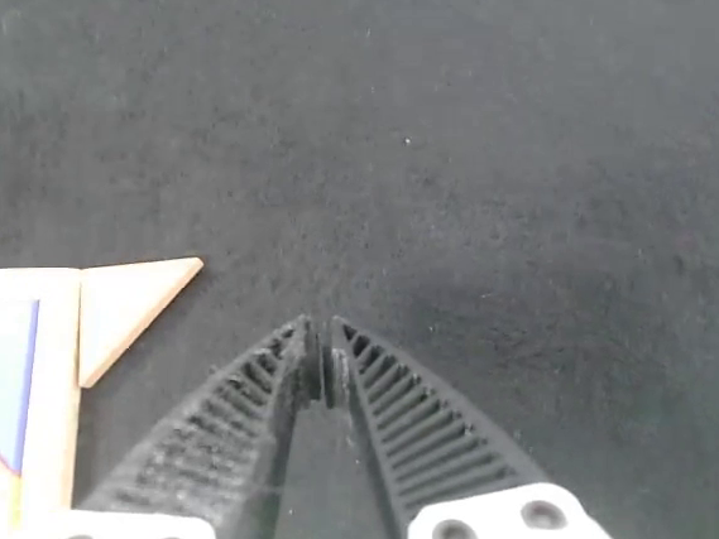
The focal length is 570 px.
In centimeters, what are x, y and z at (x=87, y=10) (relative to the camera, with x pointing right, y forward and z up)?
(-9.8, 20.6, 9.3)

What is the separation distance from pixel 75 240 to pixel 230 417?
0.377ft

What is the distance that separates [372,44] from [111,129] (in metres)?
0.097

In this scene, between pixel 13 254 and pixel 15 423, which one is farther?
pixel 13 254

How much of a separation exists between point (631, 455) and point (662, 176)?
0.097m

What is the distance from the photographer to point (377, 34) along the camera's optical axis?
8.37 inches

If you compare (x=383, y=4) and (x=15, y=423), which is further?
(x=383, y=4)

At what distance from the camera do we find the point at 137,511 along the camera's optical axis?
0.263 feet

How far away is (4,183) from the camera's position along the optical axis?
0.187 metres

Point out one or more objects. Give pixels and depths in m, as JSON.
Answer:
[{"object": "wooden triangle", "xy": [125, 303], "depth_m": 0.172}]

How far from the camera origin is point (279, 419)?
4.05 inches

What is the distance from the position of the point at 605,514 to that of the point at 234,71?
0.188 meters

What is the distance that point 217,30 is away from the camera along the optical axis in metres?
0.208

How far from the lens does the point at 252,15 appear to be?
0.693 ft

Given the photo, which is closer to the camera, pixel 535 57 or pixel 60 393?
pixel 60 393

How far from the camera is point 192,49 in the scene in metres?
0.205

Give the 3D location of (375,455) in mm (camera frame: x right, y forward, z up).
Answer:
(3, 92, -30)

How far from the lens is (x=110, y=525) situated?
0.075 meters
